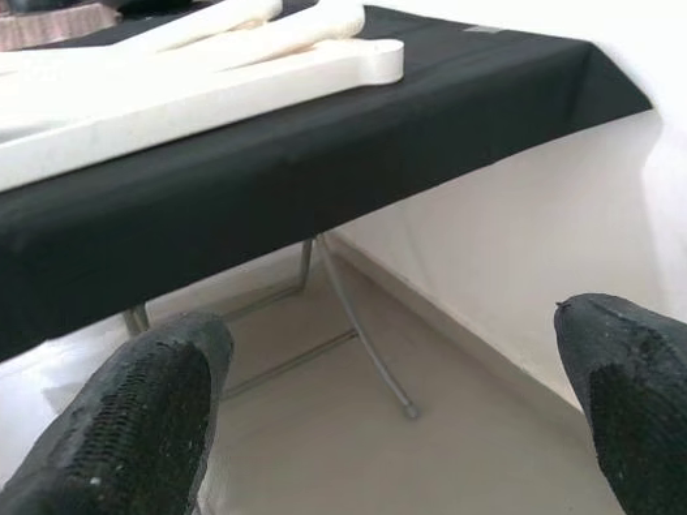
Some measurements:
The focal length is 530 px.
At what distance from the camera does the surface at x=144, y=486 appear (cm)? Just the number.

6.6

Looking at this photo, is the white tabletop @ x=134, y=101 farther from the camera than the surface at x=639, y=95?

No.

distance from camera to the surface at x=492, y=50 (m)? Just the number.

0.592

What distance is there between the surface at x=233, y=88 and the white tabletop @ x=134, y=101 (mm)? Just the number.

79

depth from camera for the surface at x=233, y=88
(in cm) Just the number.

44.8

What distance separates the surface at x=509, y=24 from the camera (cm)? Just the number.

68.6

